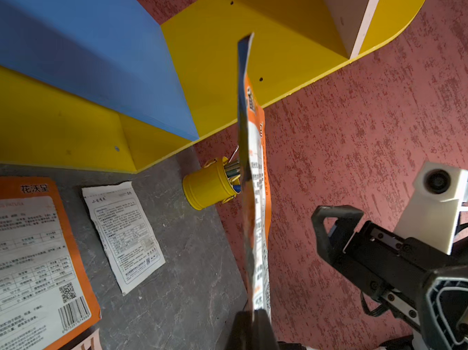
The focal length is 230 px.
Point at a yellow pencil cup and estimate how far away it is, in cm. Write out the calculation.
Location: (208, 188)
Endpoints: (183, 191), (227, 178)
Apparent span = √((227 - 183)² + (191 - 178)²) = 46 px
Actual span ≈ 11.4 cm
Depth = focal length × actual span / apparent span = 230 × 11.4 / 46 = 57.0 cm
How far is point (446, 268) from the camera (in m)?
0.156
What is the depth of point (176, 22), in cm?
39.9
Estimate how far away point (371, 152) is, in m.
0.675
